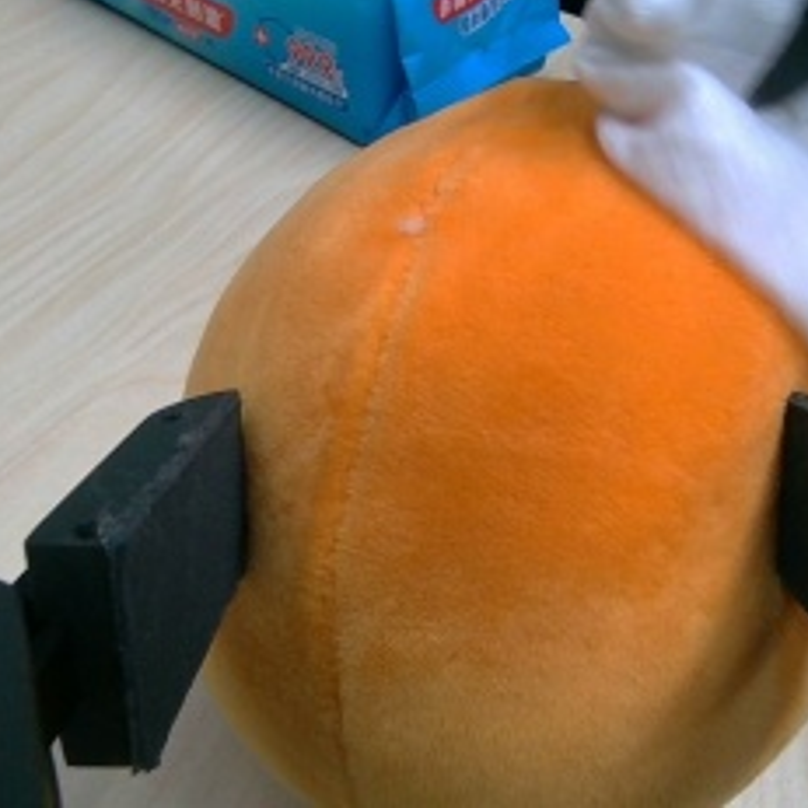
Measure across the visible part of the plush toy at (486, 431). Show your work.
True span ≈ 9.2 cm
Opposite edges: (272, 231), (798, 723)
Span in the image = √((798 − 272)² + (723 − 231)²) = 720 px
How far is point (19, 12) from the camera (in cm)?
31.3
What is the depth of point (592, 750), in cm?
7.7
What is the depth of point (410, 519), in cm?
7.8
